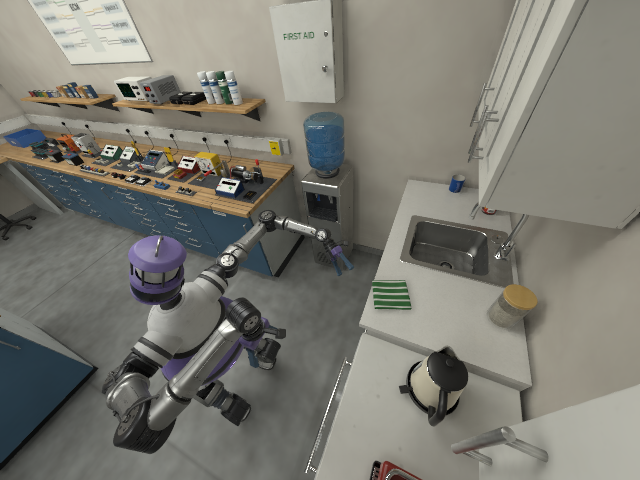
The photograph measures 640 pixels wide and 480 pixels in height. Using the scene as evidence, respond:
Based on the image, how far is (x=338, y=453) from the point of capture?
0.80 metres

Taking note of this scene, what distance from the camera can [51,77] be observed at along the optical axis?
2694mm

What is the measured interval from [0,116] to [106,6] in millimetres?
3119

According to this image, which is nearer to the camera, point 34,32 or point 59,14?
point 59,14

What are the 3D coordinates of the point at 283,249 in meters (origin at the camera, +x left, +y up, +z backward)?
(0.357, -0.093, -2.355)

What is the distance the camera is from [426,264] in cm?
123.1

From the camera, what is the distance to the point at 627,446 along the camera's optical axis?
0.16 metres

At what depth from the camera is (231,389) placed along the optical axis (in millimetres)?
1736

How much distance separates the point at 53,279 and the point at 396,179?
12.314ft

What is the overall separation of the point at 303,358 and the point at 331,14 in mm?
2136

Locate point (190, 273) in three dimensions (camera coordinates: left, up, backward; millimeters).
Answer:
(1370, -355, -2547)

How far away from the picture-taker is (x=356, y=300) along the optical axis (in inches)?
84.26

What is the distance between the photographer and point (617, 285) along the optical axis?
1.997 feet

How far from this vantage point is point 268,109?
1.87 meters

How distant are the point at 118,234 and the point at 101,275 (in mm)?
705

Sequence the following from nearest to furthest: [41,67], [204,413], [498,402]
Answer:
1. [498,402]
2. [204,413]
3. [41,67]

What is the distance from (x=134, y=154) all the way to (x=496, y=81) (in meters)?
3.01

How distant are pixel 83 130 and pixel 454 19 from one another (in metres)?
4.30

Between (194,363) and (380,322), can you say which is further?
(380,322)

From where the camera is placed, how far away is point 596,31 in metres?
0.44

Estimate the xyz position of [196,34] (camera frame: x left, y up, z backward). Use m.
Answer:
(0.871, 1.449, -1.697)

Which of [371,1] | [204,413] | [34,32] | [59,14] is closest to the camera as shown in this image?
[371,1]

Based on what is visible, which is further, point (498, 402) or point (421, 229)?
point (421, 229)
